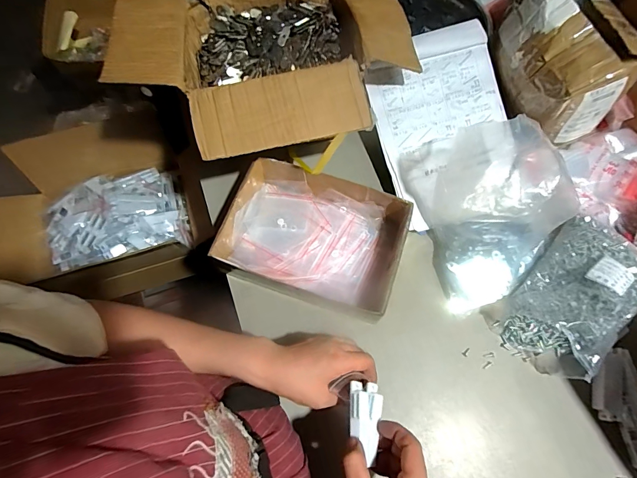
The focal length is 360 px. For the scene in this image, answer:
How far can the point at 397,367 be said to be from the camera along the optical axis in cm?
51.8

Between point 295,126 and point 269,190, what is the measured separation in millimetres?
143

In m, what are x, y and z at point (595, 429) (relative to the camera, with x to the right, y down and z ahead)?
(0.367, 0.252, 0.481)

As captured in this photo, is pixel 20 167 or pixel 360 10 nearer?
pixel 360 10

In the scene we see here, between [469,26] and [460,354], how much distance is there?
530 mm

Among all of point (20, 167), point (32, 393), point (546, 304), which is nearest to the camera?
point (32, 393)

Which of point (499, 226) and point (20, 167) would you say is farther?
point (20, 167)

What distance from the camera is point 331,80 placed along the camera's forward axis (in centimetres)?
49.9

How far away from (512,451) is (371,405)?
22.5 centimetres

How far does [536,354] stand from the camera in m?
0.509

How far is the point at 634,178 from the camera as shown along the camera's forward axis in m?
0.564

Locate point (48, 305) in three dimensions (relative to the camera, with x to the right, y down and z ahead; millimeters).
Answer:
(-210, 52, 282)

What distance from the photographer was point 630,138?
61.6 cm

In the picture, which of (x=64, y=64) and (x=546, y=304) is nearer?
(x=546, y=304)

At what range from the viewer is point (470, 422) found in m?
0.479

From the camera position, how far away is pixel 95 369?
242mm

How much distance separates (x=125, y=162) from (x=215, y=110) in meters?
0.436

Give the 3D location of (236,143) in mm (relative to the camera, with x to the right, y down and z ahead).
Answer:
(-105, -122, 465)

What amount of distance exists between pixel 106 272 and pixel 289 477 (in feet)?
1.624

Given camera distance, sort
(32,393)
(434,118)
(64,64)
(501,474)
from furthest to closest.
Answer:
(64,64), (434,118), (501,474), (32,393)

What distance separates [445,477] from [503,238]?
0.332 meters

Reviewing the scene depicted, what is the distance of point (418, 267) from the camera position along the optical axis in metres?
0.562

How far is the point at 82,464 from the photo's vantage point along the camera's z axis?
0.198m
